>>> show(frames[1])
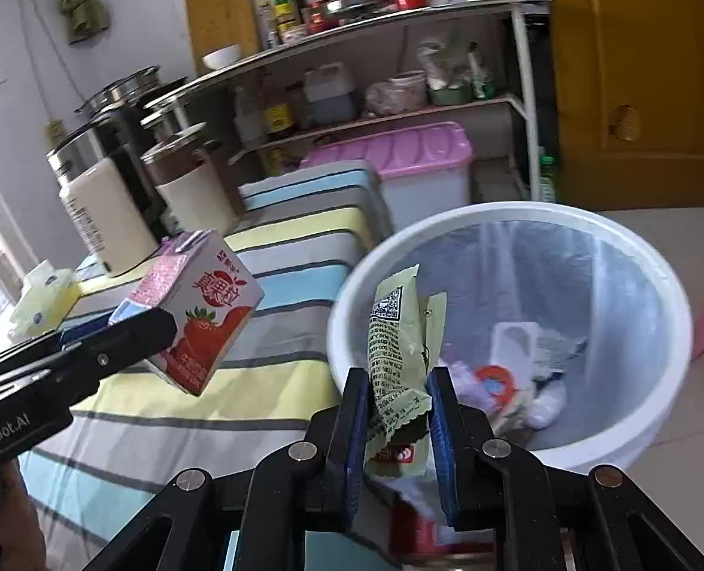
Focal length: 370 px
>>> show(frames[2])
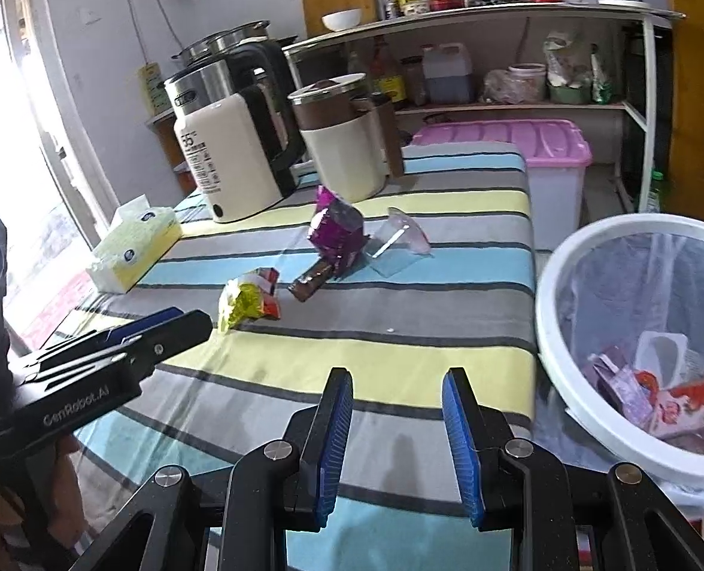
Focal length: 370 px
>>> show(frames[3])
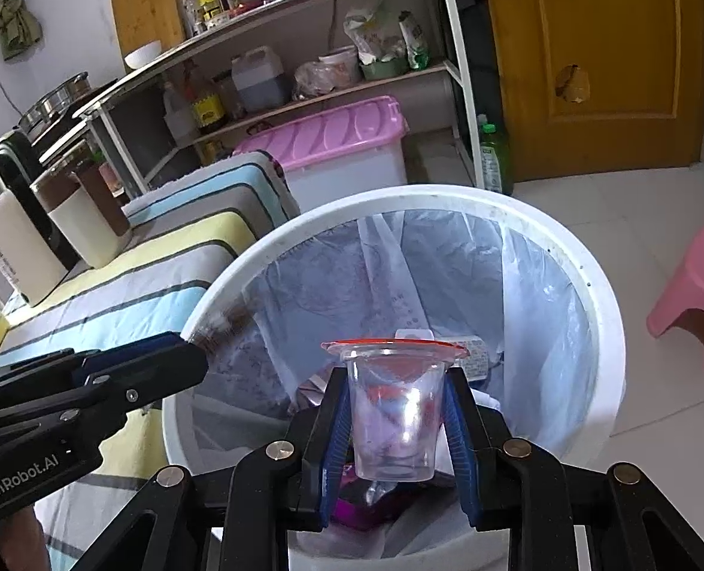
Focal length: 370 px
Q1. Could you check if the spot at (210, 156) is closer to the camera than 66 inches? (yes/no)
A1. yes

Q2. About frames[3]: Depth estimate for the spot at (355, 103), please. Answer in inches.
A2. 43 inches

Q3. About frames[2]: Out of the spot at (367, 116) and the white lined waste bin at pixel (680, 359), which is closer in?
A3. the white lined waste bin at pixel (680, 359)

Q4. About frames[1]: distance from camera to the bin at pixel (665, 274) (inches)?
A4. 7 inches

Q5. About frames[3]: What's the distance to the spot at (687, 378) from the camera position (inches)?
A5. 19 inches

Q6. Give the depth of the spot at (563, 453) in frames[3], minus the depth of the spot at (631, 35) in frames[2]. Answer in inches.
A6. -24 inches

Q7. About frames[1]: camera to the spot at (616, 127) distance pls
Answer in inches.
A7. 33 inches

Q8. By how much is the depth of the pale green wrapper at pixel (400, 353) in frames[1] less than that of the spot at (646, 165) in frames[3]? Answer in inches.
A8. 32 inches

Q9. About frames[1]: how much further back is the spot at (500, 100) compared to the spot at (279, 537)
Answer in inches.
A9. 38 inches

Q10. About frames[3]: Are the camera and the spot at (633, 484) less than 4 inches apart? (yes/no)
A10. yes

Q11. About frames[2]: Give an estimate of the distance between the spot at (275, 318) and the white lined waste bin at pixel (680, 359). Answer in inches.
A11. 14 inches

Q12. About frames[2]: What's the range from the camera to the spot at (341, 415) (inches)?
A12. 4 inches

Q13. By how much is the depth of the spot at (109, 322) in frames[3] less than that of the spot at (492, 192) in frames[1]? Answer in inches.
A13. 41 inches

